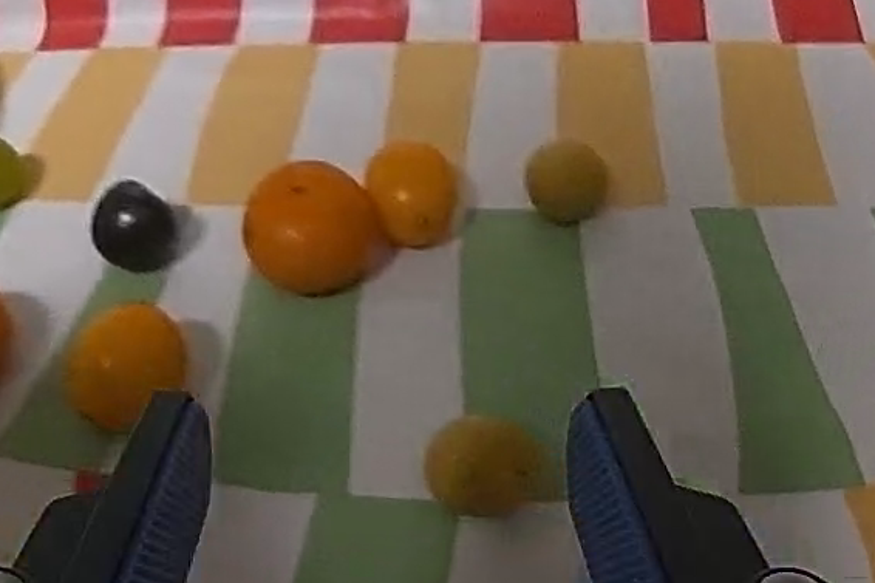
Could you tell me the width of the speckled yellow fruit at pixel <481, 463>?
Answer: roughly 2.9 centimeters
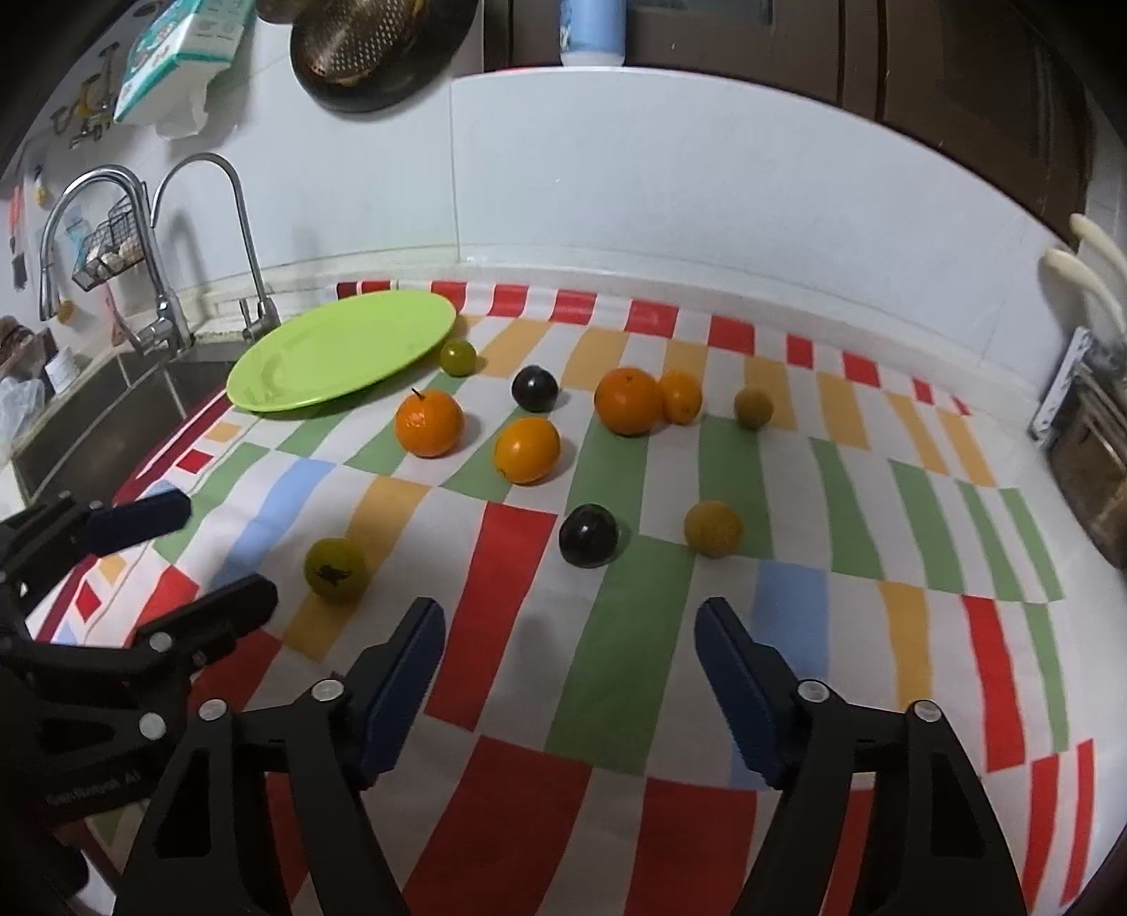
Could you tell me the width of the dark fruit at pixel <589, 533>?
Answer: roughly 2.6 centimeters
